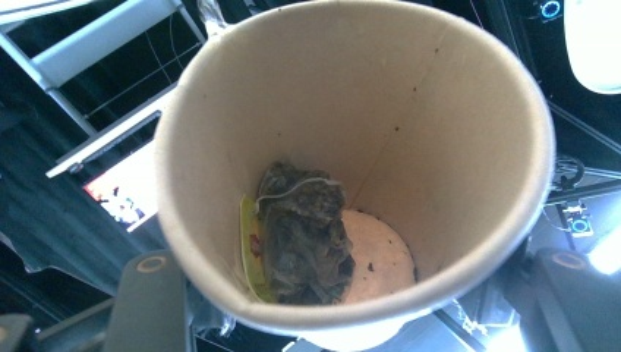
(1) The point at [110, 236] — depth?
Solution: About 1.847 m
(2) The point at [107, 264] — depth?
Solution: About 1.918 m
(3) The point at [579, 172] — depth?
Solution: About 0.989 m
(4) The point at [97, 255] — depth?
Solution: About 1.881 m
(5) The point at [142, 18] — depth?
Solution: About 1.374 m
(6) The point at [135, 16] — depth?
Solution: About 1.361 m
